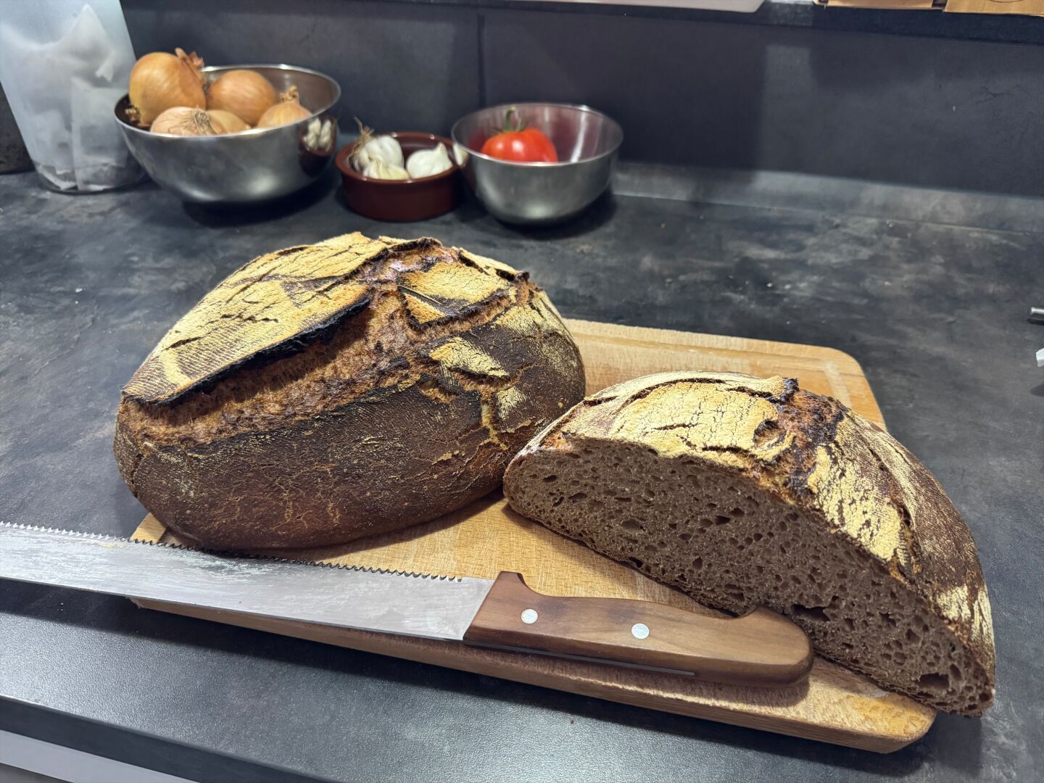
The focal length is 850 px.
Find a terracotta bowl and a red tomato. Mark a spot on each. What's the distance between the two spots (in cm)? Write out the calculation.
Terracotta bowl: at (402, 190), depth: about 78.2 cm
Red tomato: at (520, 144), depth: about 74.4 cm
Offset in the image plane: about 11.4 cm
Depth offset = 78.2 - 74.4 = 3.8 cm
Straight-line distance = sqrt(offset in the image plane^2 + depth offset^2) = sqrt(11.4^2 + 3.8^2) = 12.0 cm
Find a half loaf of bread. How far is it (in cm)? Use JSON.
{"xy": [776, 519], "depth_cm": 42.7}
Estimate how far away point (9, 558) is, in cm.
46.4
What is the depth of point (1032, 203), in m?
0.771
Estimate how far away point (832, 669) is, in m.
0.440
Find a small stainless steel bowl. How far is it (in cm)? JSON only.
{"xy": [243, 148], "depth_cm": 73.1}
